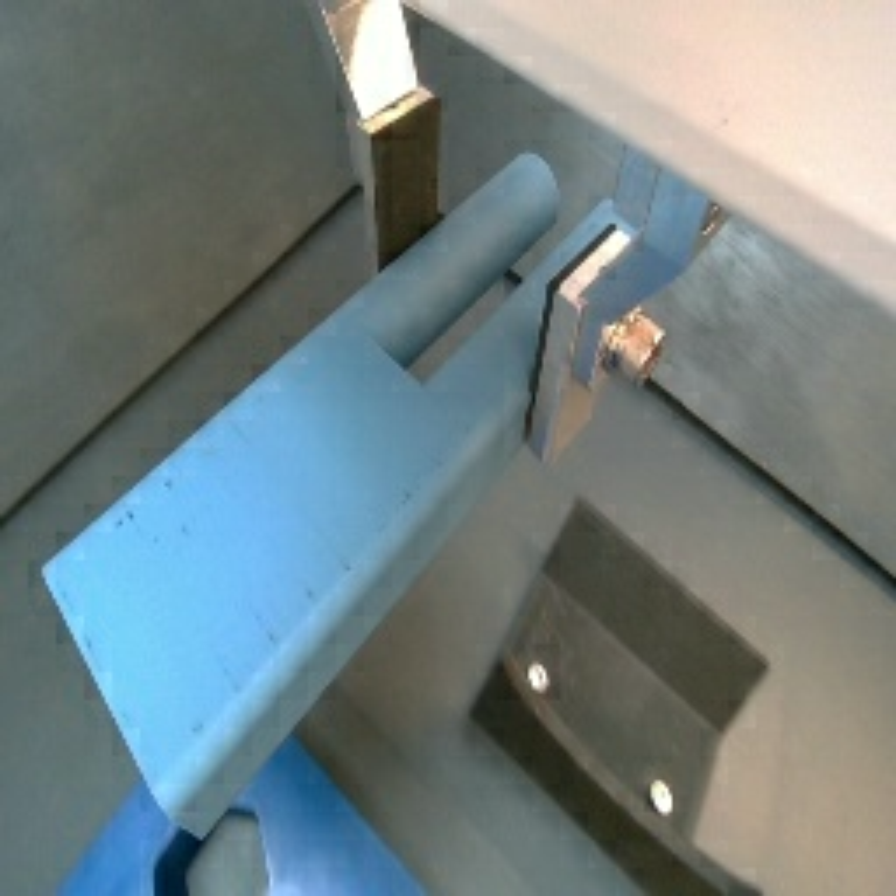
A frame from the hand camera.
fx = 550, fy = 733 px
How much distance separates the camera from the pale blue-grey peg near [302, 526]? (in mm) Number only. 115
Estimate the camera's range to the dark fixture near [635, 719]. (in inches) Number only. 11.7
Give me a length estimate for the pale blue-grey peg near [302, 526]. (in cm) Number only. 16.4
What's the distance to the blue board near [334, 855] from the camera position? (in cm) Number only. 21.6
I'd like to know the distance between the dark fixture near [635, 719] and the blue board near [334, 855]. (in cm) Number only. 17.0
